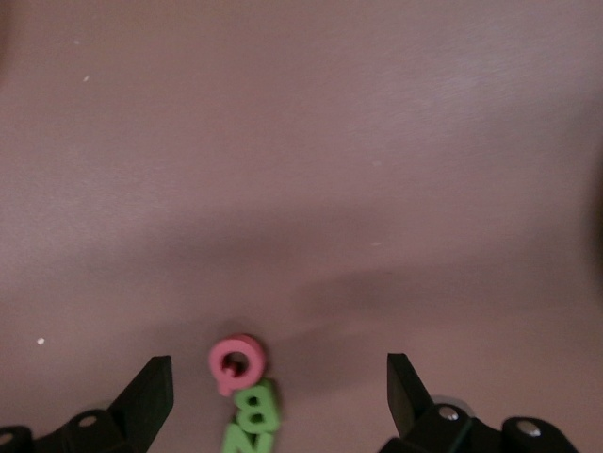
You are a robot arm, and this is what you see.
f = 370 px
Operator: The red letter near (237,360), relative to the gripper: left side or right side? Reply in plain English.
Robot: Measured against the claw, the red letter near (237,360) lies left.
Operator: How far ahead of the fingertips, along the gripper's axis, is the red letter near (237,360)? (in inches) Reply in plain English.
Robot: Measured along the approach axis, the fingertips are short of the red letter near (237,360) by 2.4 in.
